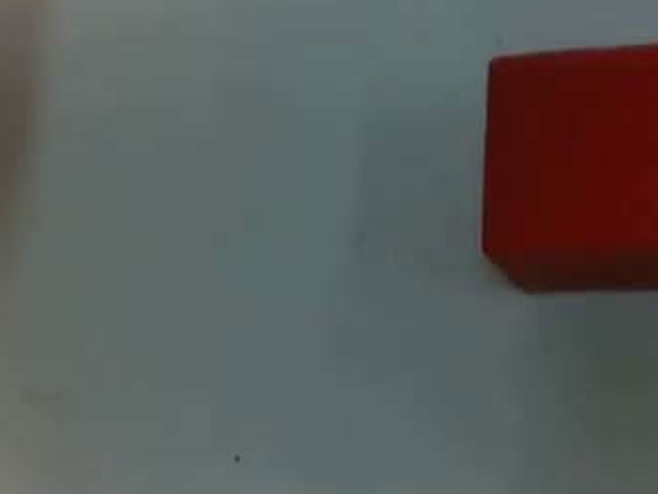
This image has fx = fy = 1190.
What's the spatial distance between point x=411, y=239 and the cube @ x=600, y=164? No need to be exact.
Around 3 inches
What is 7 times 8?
Fifty-six
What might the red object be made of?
It looks like painted wood or plastic, though the dim photo makes it hard to be sure.
Which has more distance from the camera: point x=334, y=416 or point x=623, y=205?
Point x=334, y=416
Let me know the depth of point x=104, y=67. No need to be exact.
Around 16 inches
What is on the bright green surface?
The surface isn't bright green but a dull bluish grey, and a red object is on it.
Which lies at a shorter distance from the camera: the cube @ x=600, y=164 or point x=241, y=416?
The cube @ x=600, y=164
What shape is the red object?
It is boxy like a cube, with flat faces and straight edges, though its right side is cut off.
